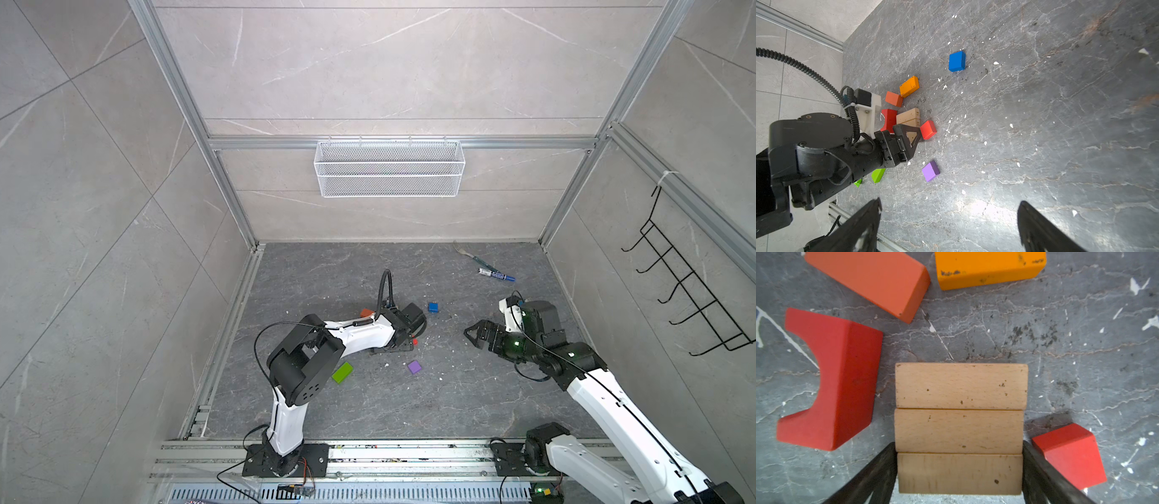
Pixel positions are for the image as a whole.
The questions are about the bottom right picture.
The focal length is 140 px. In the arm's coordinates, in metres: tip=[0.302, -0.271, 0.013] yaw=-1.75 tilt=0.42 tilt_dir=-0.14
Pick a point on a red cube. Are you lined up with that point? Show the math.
Red cube: pixel (1069, 452)
Where the gripper would land: (956, 452)
Error right in the image ≈ 0.066 m
Error up in the image ≈ 0.007 m
Image right, in the arm's axes = (cos(yaw), sin(yaw)) = (cos(-1.75), sin(-1.75)) = (-0.178, -0.984)
Image up, in the arm's axes = (-sin(yaw), cos(yaw)) = (0.984, -0.178)
Move = error right × image right + error up × image up = 0.066 × (-0.178, -0.984) + 0.007 × (0.984, -0.178) = (-0.005, -0.066) m
Target = tip + move = (0.302, -0.271) + (-0.005, -0.066) = (0.297, -0.337) m
Length of the move = √((-0.005)² + (-0.066)²) = 0.066 m
Lined up (within 0.02 m)? 0.066 ≥ 0.02, so no
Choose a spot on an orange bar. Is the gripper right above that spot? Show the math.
Orange bar: pixel (989, 267)
Where the gripper would land: (956, 452)
Error right in the image ≈ 0.017 m
Error up in the image ≈ 0.103 m
Image right, in the arm's axes = (cos(yaw), sin(yaw)) = (cos(-1.75), sin(-1.75)) = (-0.178, -0.984)
Image up, in the arm's axes = (-sin(yaw), cos(yaw)) = (0.984, -0.178)
Move = error right × image right + error up × image up = 0.017 × (-0.178, -0.984) + 0.103 × (0.984, -0.178) = (0.098, -0.035) m
Target = tip + move = (0.302, -0.271) + (0.098, -0.035) = (0.400, -0.306) m
Length of the move = √(0.098² + (-0.035)²) = 0.104 m
Lined up (within 0.02 m)? 0.104 ≥ 0.02, so no
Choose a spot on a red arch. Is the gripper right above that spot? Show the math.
Red arch: pixel (828, 383)
Where the gripper would land: (956, 452)
Error right in the image ≈ -0.059 m
Error up in the image ≈ 0.047 m
Image right, in the arm's axes = (cos(yaw), sin(yaw)) = (cos(-1.75), sin(-1.75)) = (-0.178, -0.984)
Image up, in the arm's axes = (-sin(yaw), cos(yaw)) = (0.984, -0.178)
Move = error right × image right + error up × image up = -0.059 × (-0.178, -0.984) + 0.047 × (0.984, -0.178) = (0.057, 0.050) m
Target = tip + move = (0.302, -0.271) + (0.057, 0.050) = (0.359, -0.221) m
Length of the move = √(0.057² + 0.050²) = 0.076 m
Lined up (within 0.02 m)? 0.076 ≥ 0.02, so no
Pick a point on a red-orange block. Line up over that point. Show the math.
Red-orange block: pixel (872, 280)
Where the gripper would land: (956, 452)
Error right in the image ≈ -0.045 m
Error up in the image ≈ 0.097 m
Image right, in the arm's axes = (cos(yaw), sin(yaw)) = (cos(-1.75), sin(-1.75)) = (-0.178, -0.984)
Image up, in the arm's axes = (-sin(yaw), cos(yaw)) = (0.984, -0.178)
Move = error right × image right + error up × image up = -0.045 × (-0.178, -0.984) + 0.097 × (0.984, -0.178) = (0.103, 0.027) m
Target = tip + move = (0.302, -0.271) + (0.103, 0.027) = (0.405, -0.244) m
Length of the move = √(0.103² + 0.027²) = 0.106 m
Lined up to begin with (within 0.02 m)? 0.106 ≥ 0.02, so no
